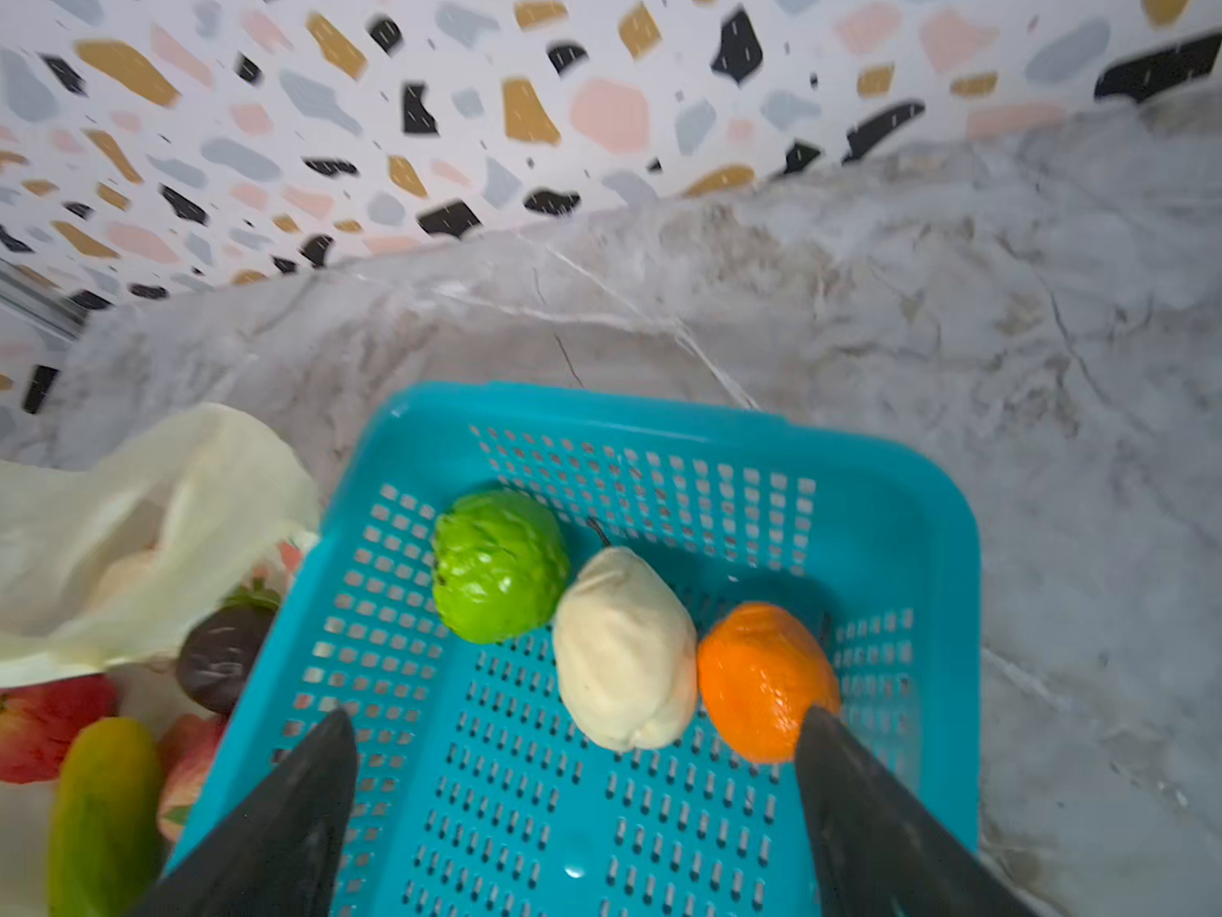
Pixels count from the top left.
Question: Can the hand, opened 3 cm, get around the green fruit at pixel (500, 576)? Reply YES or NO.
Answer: NO

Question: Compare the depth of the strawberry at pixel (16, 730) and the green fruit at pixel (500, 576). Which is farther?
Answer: strawberry

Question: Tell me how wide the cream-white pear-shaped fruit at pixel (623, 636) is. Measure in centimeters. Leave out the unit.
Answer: 6.1

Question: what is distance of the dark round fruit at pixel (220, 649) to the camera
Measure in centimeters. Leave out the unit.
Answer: 31.3

